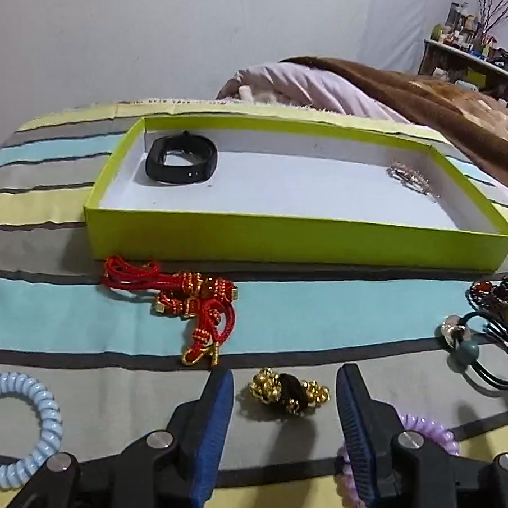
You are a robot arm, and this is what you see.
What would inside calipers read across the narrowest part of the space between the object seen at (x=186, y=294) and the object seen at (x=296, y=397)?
2.0 cm

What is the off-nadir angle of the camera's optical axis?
48°

